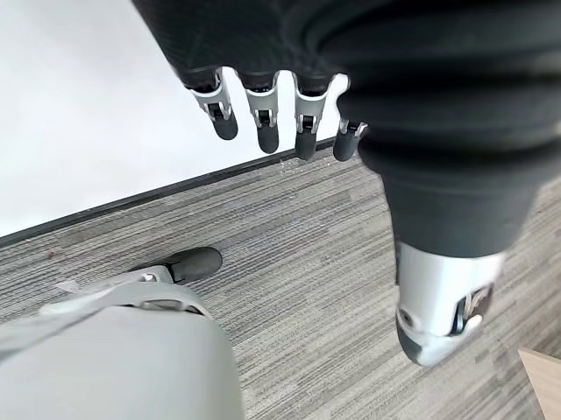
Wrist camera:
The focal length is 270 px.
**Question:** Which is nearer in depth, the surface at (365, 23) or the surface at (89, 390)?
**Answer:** the surface at (365, 23)

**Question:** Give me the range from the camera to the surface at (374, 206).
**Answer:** 66.3 cm

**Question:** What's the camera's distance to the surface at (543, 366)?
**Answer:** 71.4 cm

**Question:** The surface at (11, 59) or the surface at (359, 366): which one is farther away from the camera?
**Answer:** the surface at (359, 366)

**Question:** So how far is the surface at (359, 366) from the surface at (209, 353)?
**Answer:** 60.9 cm

